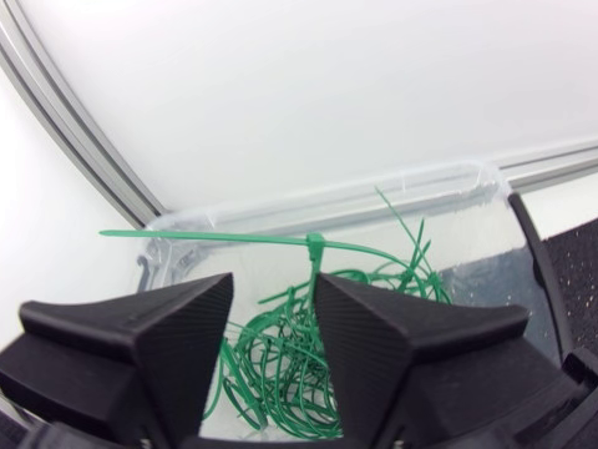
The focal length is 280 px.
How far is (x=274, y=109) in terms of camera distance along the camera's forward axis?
0.270 meters

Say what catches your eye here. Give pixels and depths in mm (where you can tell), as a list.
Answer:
- bin (432,181): 346 mm
- closed green cable tie (314,245)

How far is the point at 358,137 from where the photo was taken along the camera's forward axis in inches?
11.85

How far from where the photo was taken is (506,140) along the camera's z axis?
0.955ft

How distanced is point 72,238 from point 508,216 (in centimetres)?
55.4

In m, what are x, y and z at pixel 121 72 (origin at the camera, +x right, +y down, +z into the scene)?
(-0.181, -0.155, 0.218)

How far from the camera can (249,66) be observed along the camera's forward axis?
9.12 inches

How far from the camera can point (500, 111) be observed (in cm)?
25.9

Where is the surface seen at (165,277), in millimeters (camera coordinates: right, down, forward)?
(-181, 75, 350)

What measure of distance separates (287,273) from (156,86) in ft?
0.914

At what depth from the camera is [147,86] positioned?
0.237 metres

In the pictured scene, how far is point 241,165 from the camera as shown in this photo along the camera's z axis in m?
0.330

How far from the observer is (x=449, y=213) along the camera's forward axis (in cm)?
34.6

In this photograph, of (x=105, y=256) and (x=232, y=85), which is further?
(x=105, y=256)

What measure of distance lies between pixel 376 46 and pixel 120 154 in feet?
1.064

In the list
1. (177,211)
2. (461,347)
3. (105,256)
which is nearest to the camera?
(461,347)

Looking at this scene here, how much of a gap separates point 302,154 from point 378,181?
0.108 m

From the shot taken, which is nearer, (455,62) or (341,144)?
(455,62)
